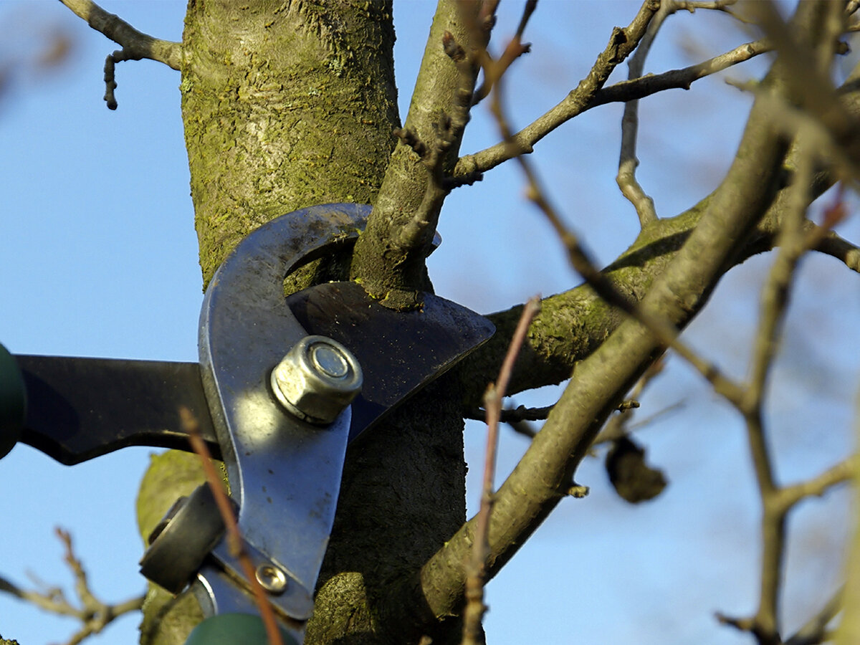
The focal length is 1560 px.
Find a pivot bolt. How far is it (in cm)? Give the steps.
Pixel: (317, 379)
Opposite edges: (278, 400), (355, 358)
Size in pixels = sqrt((355 - 278)^2 + (400 - 358)^2) = 88 px
Physical size ≈ 2.0 cm
Distance = focal length * physical size / size in pixels = 1560 * 2.0 / 88 = 35.5 cm
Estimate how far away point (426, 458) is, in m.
0.387
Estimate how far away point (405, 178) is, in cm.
37.7
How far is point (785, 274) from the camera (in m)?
0.235
